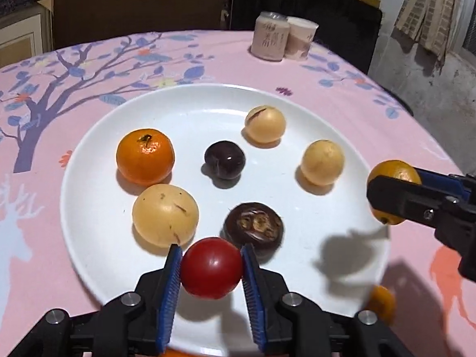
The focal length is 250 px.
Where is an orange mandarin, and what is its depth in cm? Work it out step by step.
Location: (145, 157)
Endpoints: (117, 166), (173, 148)
Apparent span = √((173 - 117)² + (166 - 148)²) = 59 px
True span ≈ 4.4 cm
Distance = focal length × true span / apparent span = 250 × 4.4 / 59 = 18.6 cm
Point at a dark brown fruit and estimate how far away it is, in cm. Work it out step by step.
Location: (254, 224)
Endpoints: (225, 219), (283, 233)
Apparent span = √((283 - 225)² + (233 - 219)²) = 60 px
True span ≈ 4.0 cm
Distance = focal length × true span / apparent span = 250 × 4.0 / 60 = 16.7 cm
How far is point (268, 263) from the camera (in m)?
0.167
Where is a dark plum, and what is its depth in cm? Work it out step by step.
Location: (224, 159)
Endpoints: (204, 160), (245, 160)
Apparent span = 245 - 204 = 41 px
True span ≈ 3.3 cm
Distance = focal length × true span / apparent span = 250 × 3.3 / 41 = 20.1 cm
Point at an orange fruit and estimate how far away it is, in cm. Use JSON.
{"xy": [395, 172], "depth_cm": 11.2}
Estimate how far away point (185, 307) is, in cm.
13.9
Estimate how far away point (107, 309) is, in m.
0.071
